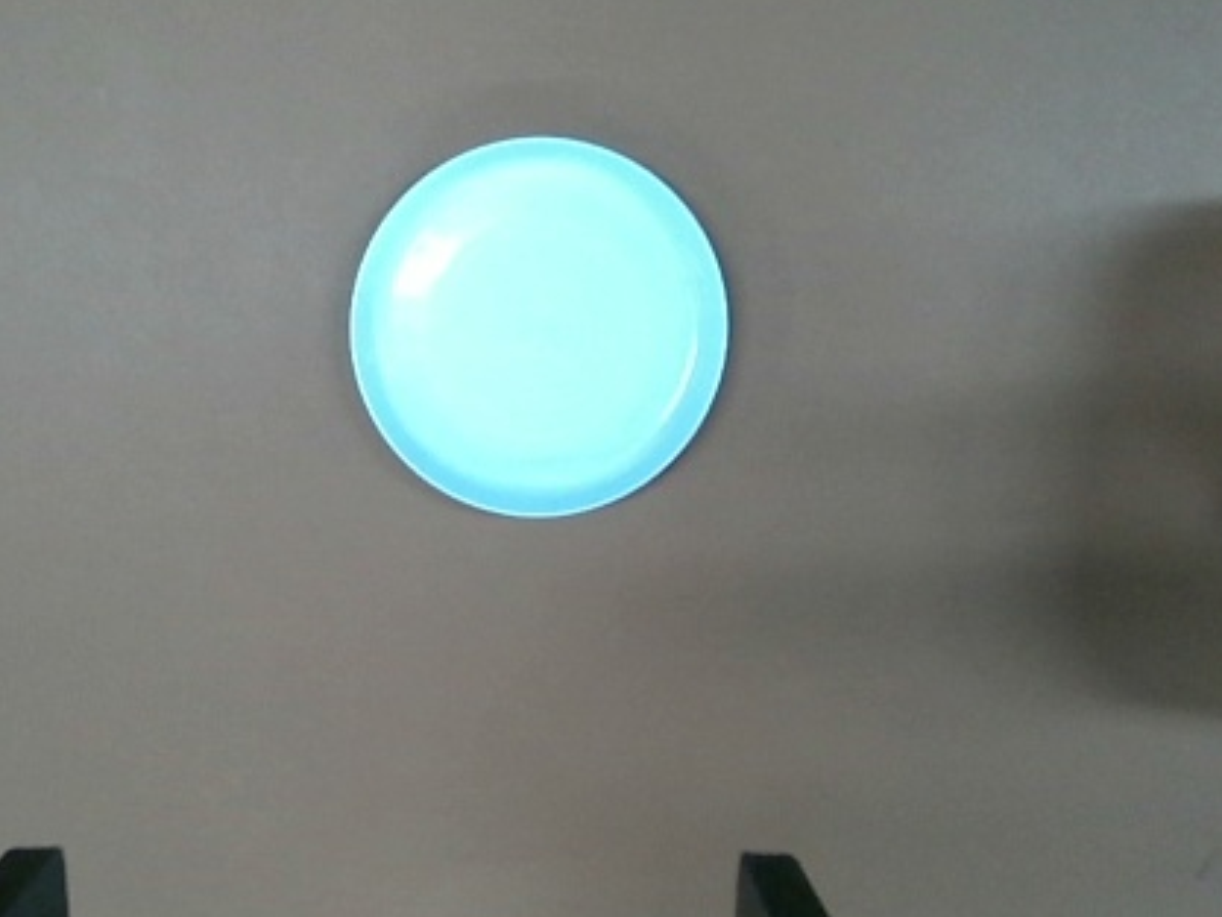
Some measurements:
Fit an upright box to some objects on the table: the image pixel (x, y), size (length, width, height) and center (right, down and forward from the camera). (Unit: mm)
light blue round plate: [540, 323]; [181, 180, 16]; [-37, -64, 570] mm

